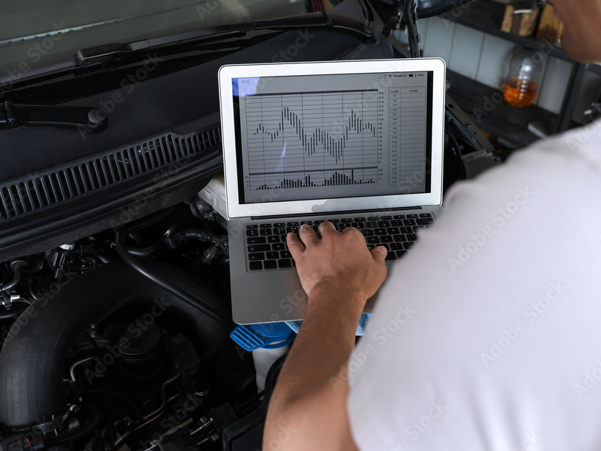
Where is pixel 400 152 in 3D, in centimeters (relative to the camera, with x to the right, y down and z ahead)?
(19, -14, 105)

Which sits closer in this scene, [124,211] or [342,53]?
[124,211]

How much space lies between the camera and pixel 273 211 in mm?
1046

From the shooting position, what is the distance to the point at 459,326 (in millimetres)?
371

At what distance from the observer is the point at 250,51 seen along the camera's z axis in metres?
1.09

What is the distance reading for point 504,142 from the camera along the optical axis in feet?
8.69

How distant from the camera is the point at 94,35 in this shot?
101cm

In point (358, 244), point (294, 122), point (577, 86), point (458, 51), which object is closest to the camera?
point (358, 244)

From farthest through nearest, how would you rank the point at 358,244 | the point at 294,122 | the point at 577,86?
the point at 577,86, the point at 294,122, the point at 358,244

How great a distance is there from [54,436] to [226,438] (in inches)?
10.6

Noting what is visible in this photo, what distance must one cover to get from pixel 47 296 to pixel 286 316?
402 millimetres

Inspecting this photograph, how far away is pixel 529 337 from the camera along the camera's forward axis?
362 millimetres

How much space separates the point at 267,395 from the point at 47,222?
433mm

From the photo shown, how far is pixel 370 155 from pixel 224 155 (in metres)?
0.28

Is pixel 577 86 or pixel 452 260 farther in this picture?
pixel 577 86

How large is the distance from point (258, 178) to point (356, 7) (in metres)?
0.56

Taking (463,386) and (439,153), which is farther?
(439,153)

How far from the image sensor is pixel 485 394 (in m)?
0.36

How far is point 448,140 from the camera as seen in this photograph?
1204 millimetres

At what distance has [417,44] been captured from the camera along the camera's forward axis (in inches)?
49.3

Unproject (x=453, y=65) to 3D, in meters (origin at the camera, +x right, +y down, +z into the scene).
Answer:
(0.90, -0.94, 3.17)

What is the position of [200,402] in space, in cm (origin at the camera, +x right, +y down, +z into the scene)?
(-17, 30, 93)

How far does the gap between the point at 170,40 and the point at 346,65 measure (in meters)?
0.34
